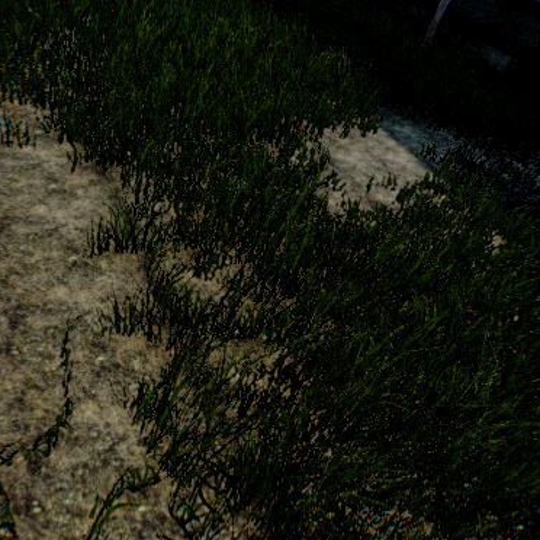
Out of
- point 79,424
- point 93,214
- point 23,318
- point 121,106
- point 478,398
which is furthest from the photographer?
point 121,106

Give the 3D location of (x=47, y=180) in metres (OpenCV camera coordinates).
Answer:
(-2.07, -0.84, 4.31)

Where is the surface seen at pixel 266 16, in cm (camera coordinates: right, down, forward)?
(-8, -604, 1084)

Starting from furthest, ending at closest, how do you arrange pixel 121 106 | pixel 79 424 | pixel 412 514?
1. pixel 121 106
2. pixel 412 514
3. pixel 79 424

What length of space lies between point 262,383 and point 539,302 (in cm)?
324

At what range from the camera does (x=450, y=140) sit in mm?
8599

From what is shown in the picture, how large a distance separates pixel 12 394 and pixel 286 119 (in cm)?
515

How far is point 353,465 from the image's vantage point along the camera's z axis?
8.81ft

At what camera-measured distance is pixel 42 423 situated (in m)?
2.69

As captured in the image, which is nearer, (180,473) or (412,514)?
(180,473)

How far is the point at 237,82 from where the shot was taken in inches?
252

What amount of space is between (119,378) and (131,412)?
1.06 feet

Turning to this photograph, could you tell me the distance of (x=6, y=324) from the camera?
309cm

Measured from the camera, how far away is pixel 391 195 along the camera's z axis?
6.15 m

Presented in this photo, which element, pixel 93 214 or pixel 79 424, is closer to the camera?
pixel 79 424

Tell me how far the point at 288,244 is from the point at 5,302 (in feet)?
7.40

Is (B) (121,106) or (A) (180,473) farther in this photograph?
(B) (121,106)

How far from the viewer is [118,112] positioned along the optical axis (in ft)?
16.9

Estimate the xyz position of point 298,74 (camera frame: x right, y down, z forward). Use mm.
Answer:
(486, -3319, 7744)

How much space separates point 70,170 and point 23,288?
163 cm

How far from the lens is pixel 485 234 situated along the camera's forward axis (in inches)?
225

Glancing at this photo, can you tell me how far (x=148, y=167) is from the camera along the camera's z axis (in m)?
4.75

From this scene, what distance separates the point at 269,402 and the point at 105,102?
12.6 ft
